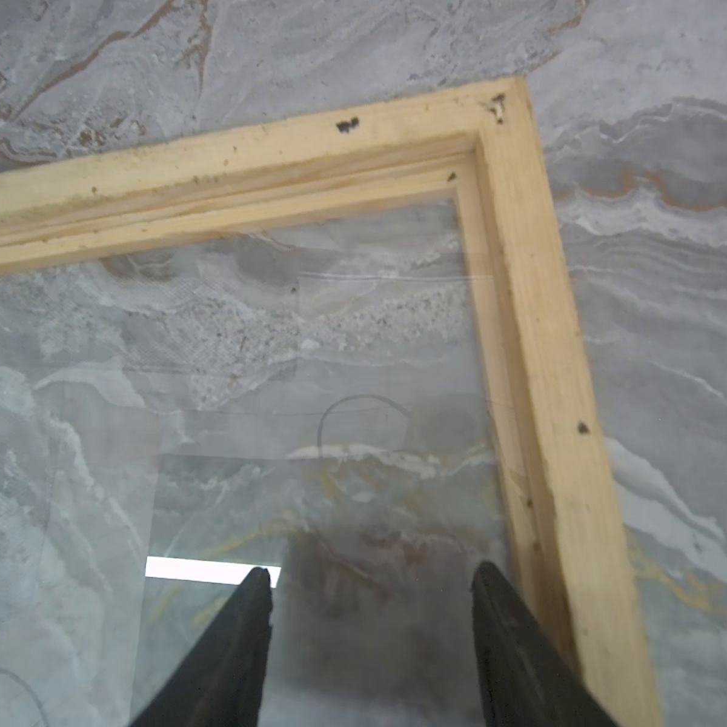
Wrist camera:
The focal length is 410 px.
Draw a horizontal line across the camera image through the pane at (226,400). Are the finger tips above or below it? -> below
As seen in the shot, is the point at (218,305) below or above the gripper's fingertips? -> above
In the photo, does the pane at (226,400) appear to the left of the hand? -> yep
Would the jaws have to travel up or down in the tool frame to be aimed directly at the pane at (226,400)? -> up
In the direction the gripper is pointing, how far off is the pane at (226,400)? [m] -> 0.041 m
